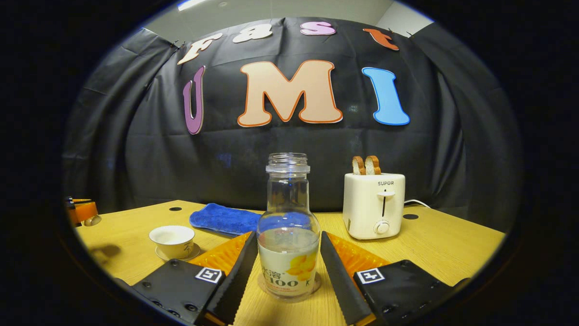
Measured from the camera, point (379, 118) is 21.1 in away.
The distance separating point (379, 108) and point (379, 118) is roughly 2.1 in.
In this photo, of point (284, 173) and point (241, 141), the one closer to the camera is point (284, 173).
